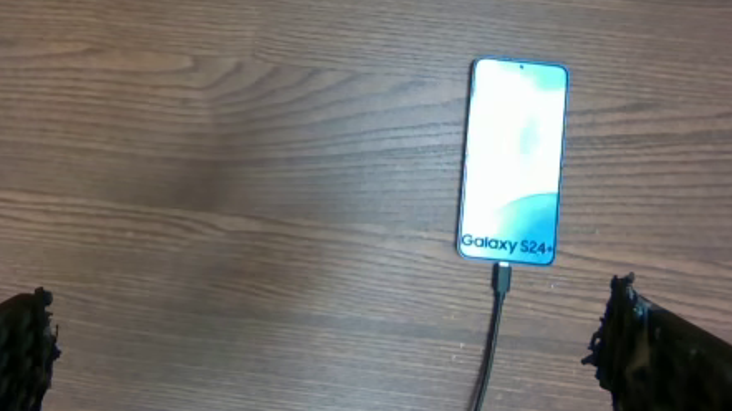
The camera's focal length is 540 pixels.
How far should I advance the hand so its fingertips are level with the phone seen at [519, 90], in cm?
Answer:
About 32.4 cm
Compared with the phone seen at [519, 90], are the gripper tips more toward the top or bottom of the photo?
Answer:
Bottom
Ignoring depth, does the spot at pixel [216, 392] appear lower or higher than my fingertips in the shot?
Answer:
Lower
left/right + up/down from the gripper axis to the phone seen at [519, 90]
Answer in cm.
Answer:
16.4 cm right; 8.2 cm down
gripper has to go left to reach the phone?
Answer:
No
